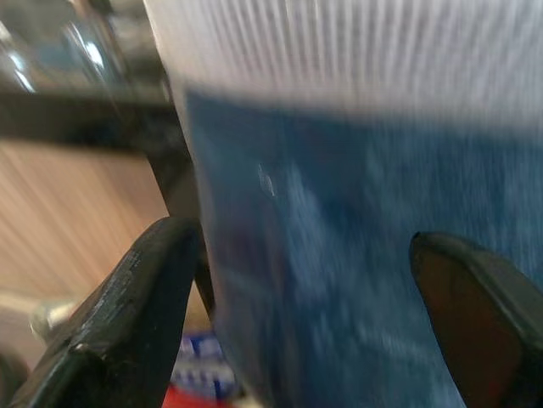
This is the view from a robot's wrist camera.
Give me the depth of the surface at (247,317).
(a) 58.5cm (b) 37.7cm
b
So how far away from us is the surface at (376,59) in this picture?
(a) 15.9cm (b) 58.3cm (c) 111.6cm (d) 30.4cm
a
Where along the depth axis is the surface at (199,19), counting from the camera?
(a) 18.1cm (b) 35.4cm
a
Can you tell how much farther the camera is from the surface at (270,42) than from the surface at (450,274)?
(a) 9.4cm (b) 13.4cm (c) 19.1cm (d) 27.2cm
a
